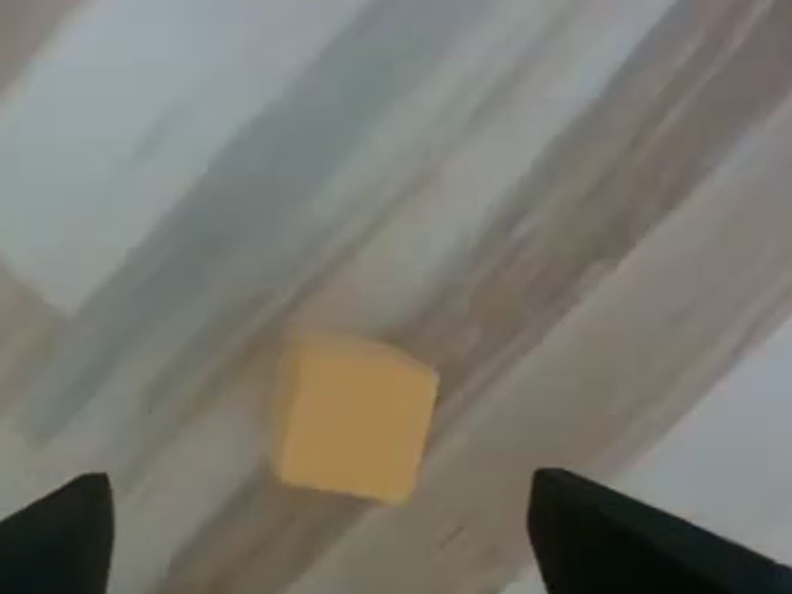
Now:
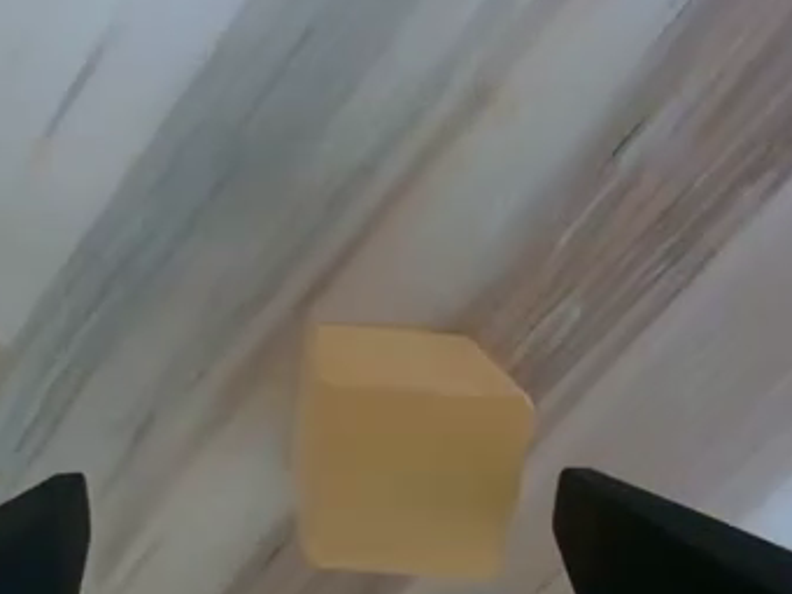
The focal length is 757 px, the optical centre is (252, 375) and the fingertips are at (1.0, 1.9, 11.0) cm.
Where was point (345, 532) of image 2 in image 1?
[307, 459]
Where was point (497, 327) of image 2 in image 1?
[422, 341]
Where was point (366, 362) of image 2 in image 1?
[329, 347]
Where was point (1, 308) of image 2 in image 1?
[67, 291]
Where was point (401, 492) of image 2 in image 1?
[347, 434]
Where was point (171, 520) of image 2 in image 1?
[173, 463]
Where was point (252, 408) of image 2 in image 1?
[240, 385]
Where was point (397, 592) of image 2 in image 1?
[336, 538]
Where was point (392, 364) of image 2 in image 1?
[346, 350]
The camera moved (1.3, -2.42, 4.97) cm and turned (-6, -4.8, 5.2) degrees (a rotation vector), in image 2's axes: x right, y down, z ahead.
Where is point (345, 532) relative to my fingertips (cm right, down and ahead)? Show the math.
In image 1: (307, 459)
Lens distortion: small
Without the rotation = (307, 459) rotated by (6, 4.8, -5.2) degrees = (375, 372)
Shift in y = 372 - 532 = -160 px
Pixels from centre = 372 - 375 = -3 px
Depth = (focal length · move down - pixels from centre · move ahead) / shift = (757 · (-2.42) - (-3) · 4.97) / (-160) = (-1831.94 - (-14.91)) / (-160) = -1817.03 / (-160) = 11.4 cm
Right of the camera = (x - centre x) · depth / focal length = (345 - 252) · 11.4 / 757 = 1.4 cm
Down from the camera = (y - centre y) · depth / focal length = (532 - 375) · 11.4 / 757 = 2.4 cm
From the fingertips = (right, down, depth) - fingertips = (1.4, 2.4, 11.4) - (1.0, 1.9, 11.0) = (0.4, 0.5, 0.4) cm
If I closed now, would that point be between the fingertips? yes
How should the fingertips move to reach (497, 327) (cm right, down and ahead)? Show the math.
In image 1: (422, 341)
Lens distortion: small
Without the rotation = (422, 341) rotated by (6, 4.8, -5.2) degrees = (485, 240)
Shift in y = 240 - 327 = -87 px
Pixels from centre = 240 - 375 = -135 px
Depth = (focal length · move down - pixels from centre · move ahead) / shift = (757 · (-2.42) - (-135) · 4.97) / (-87) = (-1831.94 - (-670.95)) / (-87) = -1160.99 / (-87) = 13.3 cm
Right of the camera = (x - centre x) · depth / focal length = (497 - 252) · 13.3 / 757 = 4.3 cm
Down from the camera = (y - centre y) · depth / focal length = (327 - 375) · 13.3 / 757 = -0.8 cm
From the fingertips = (right, down, depth) - fingertips = (4.3, -0.8, 13.3) - (1.0, 1.9, 11.0) = (3.3, -2.7, 2.3) cm
If I closed now, would that point be between the fingertips? no
